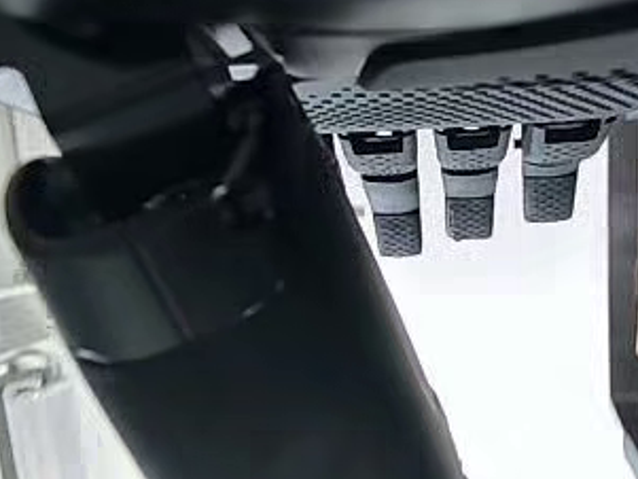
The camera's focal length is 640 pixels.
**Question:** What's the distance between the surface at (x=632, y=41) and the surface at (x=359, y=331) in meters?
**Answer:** 0.038 m

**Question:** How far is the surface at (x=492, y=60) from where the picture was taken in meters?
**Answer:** 0.063 m

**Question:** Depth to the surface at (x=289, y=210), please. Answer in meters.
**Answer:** 0.061 m

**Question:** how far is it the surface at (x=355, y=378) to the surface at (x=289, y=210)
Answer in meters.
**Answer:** 0.018 m

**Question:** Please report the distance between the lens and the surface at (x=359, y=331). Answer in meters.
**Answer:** 0.065 m

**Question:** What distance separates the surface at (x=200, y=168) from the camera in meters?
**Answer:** 0.060 m

